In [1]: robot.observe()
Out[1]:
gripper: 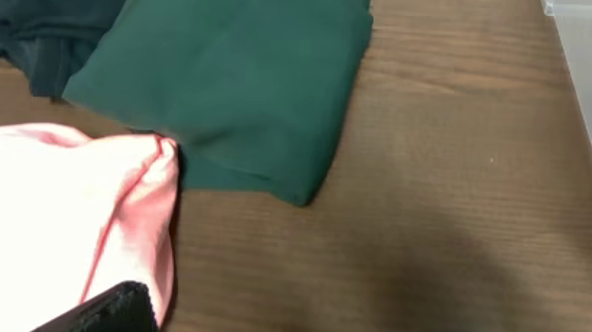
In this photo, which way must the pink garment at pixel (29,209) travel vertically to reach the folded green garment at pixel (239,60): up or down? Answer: Up
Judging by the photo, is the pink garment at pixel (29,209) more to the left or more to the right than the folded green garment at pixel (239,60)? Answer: Left
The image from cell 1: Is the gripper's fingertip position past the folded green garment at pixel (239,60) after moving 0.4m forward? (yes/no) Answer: Yes
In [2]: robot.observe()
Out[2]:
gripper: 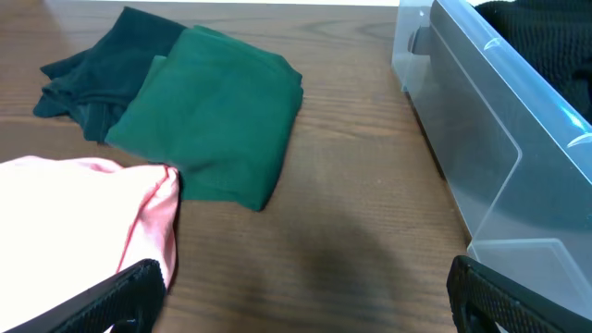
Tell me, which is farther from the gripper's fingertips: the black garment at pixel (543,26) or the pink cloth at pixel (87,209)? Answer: The black garment
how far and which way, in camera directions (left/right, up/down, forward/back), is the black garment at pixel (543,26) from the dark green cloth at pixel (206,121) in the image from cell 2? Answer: Right 0.272m, up 0.079m, forward 0.004m
